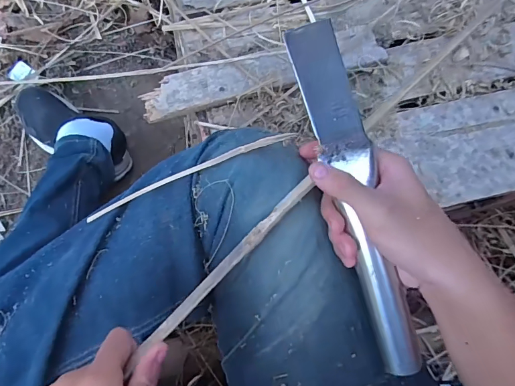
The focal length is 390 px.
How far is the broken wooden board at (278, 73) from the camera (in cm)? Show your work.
Opposite edges: (143, 104), (376, 42)
Physical size ≈ 29.4 cm
Apparent size = √((376 - 143)² + (104 - 42)²) = 241 px
Depth = focal length · physical size / apparent size = 390 · 29.4 / 241 = 47.6 cm
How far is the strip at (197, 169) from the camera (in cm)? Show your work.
Opposite edges: (85, 219), (290, 133)
Physical size ≈ 18.6 cm
Apparent size = √((290 - 85)² + (219 - 133)²) = 222 px
Depth = focal length · physical size / apparent size = 390 · 18.6 / 222 = 32.7 cm
